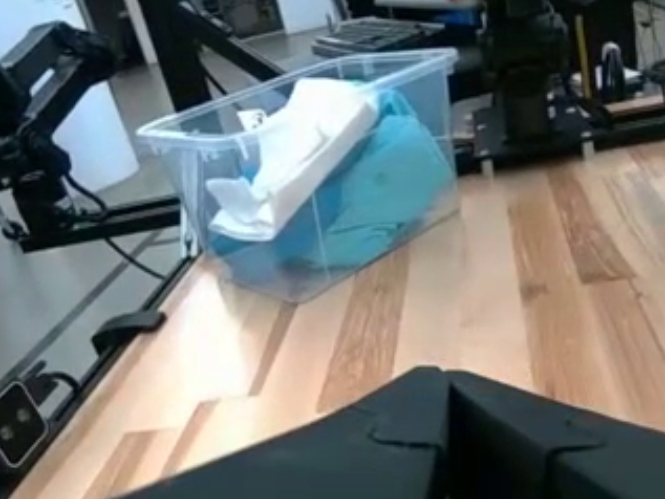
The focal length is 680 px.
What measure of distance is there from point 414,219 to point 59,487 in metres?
0.366

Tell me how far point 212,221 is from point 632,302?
1.170 ft

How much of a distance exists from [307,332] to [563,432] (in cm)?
45.1

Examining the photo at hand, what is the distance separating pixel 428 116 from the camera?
2.032 feet

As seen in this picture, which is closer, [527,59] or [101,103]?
[527,59]

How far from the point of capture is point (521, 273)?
0.517 m

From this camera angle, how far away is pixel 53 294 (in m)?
3.177

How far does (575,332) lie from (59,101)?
75.9 cm

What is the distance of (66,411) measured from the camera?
499 mm

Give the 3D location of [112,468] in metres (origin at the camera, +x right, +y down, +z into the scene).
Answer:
(-0.135, 0.135, 0.420)

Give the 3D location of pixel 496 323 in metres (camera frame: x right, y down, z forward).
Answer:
(0.113, 0.051, 0.460)

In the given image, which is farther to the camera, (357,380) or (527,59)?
(527,59)

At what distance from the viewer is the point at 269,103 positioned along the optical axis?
2.290ft

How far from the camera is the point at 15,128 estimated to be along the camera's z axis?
34.41 inches

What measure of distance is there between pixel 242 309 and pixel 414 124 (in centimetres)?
22.2

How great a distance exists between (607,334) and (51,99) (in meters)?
0.775

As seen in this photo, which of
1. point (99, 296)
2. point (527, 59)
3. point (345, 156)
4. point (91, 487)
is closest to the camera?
point (91, 487)

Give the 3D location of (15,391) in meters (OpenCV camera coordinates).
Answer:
(-0.203, 0.092, 0.447)

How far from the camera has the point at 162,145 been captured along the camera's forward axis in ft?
1.910

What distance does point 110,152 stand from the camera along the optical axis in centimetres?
438.7

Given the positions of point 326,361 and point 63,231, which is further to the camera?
point 63,231

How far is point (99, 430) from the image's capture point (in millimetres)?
464

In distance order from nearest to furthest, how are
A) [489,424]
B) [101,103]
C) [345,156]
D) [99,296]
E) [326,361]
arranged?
[489,424]
[326,361]
[345,156]
[99,296]
[101,103]
